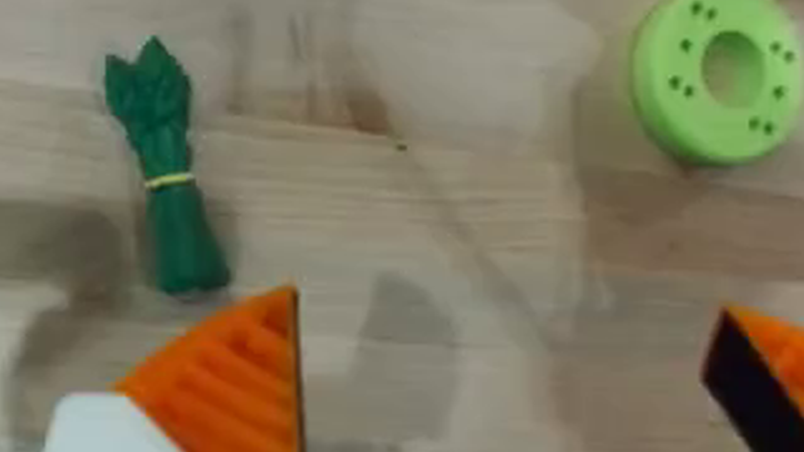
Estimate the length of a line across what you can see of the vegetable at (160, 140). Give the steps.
Physical size ≈ 9.7 cm
Edge pixels: (138, 51), (198, 293)
Apparent size = √((198 - 138)² + (293 - 51)²) = 249 px
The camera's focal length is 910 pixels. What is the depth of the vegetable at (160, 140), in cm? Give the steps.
Depth = focal length × physical size / apparent size = 910 × 9.7 / 249 = 35.4 cm
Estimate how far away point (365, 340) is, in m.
0.407
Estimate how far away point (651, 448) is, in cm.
45.0
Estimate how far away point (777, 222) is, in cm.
47.2
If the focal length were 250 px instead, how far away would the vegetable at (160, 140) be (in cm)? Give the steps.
Depth = focal length × physical size / apparent size = 250 × 9.7 / 249 = 9.7 cm
